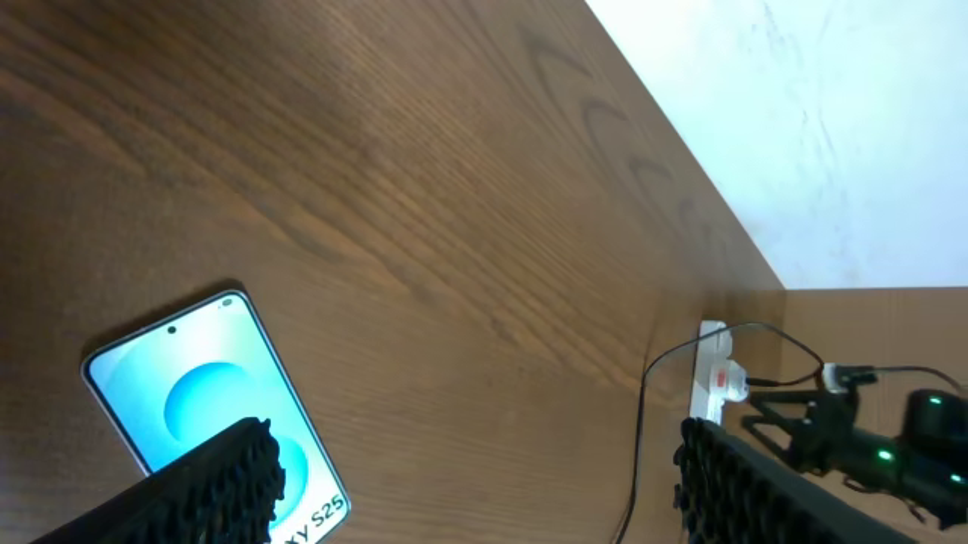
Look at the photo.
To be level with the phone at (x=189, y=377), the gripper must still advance 10.8 cm.
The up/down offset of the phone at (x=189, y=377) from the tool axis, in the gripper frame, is 6.8 cm down.
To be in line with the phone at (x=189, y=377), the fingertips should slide 13.5 cm to the left.
